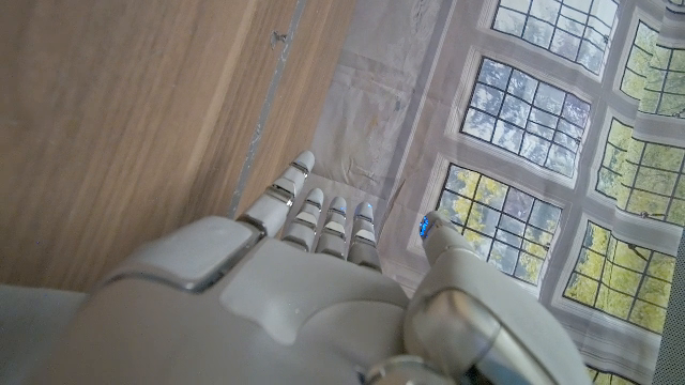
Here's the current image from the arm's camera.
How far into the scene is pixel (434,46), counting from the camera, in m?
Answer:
Around 0.524 meters.
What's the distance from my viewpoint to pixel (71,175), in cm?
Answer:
I'd estimate 9.7 centimeters.
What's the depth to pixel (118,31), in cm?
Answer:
I'd estimate 9.8 centimeters.
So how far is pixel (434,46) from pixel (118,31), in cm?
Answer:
Just about 57.1 centimeters.
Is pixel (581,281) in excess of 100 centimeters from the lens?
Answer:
no
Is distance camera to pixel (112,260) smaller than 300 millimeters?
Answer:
yes
